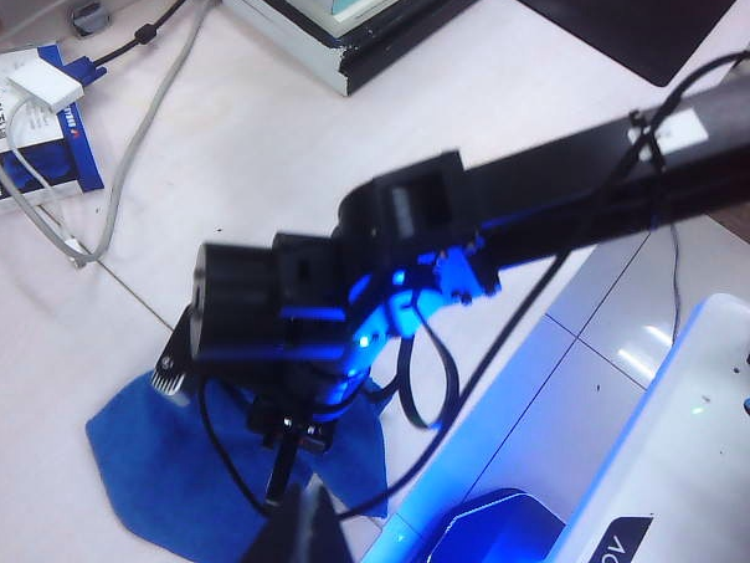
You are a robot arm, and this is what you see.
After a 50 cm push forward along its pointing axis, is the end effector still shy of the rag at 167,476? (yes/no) no
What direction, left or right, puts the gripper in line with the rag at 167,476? left
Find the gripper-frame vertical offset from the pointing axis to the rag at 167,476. down 27.3 cm
